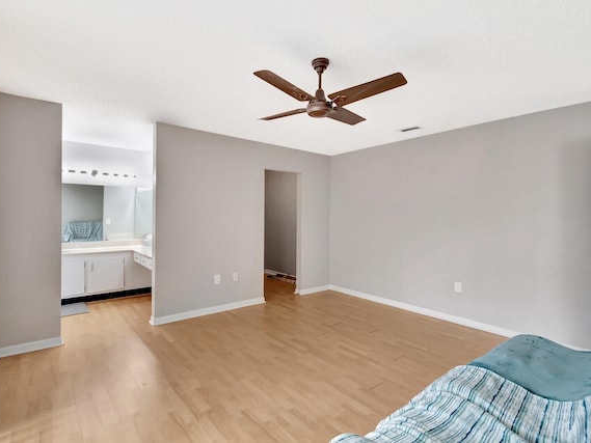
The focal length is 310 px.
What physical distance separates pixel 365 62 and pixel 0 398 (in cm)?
347

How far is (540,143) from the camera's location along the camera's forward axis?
130 inches

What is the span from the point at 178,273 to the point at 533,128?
13.9ft

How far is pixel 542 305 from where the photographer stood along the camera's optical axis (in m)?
3.28

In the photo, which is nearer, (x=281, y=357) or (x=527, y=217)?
(x=281, y=357)

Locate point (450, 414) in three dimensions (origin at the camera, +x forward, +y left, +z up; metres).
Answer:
(1.17, -0.56, -0.70)

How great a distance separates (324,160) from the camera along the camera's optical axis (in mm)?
5438

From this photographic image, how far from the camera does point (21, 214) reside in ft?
9.24

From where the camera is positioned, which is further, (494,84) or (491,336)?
(491,336)

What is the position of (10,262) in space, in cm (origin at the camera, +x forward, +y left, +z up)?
(277, 260, -38)

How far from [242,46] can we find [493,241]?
10.9 feet

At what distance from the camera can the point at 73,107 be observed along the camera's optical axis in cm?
310

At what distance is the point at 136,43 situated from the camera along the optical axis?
6.47ft

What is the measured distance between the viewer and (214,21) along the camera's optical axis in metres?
1.77

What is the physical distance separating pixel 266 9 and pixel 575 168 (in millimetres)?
3230

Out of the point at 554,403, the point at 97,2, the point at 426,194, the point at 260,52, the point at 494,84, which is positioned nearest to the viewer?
the point at 554,403

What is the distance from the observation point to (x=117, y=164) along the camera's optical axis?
492 cm

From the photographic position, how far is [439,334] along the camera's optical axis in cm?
352

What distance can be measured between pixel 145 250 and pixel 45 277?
1.66 meters

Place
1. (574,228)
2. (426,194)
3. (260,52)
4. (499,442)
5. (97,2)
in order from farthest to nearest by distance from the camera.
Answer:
(426,194), (574,228), (260,52), (97,2), (499,442)

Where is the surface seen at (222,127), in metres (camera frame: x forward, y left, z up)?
(3.82, 0.90, 1.16)

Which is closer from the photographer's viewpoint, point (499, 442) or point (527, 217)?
point (499, 442)

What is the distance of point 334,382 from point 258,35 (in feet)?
8.23
